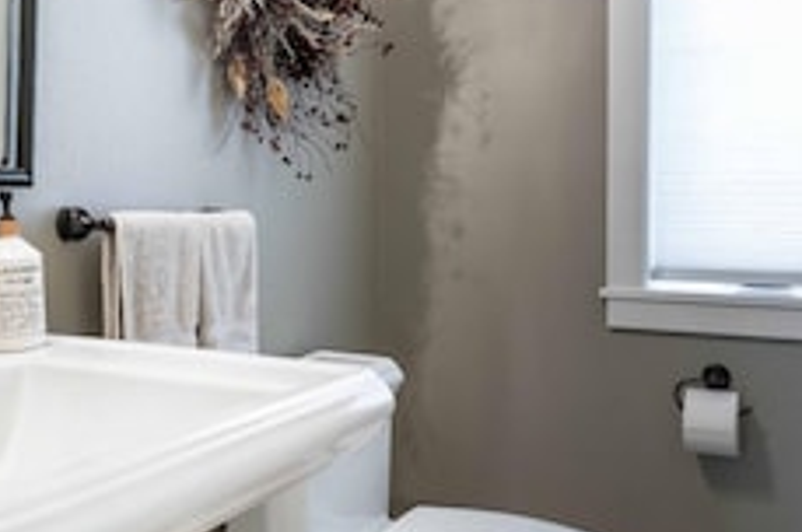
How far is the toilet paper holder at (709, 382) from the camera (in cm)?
221.6
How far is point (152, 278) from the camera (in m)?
1.637
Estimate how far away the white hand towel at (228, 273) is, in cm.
179.8
